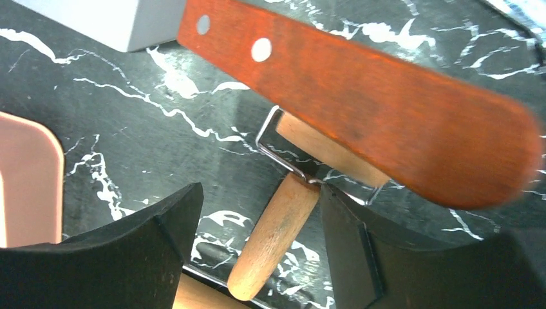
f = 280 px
| the red-brown riveted handle at pixel <386, 103> depth (from camera) | 6.2 centimeters. |
| the red-brown riveted handle at pixel <386, 103> sideways distance from gripper | 3.3 centimeters right. |
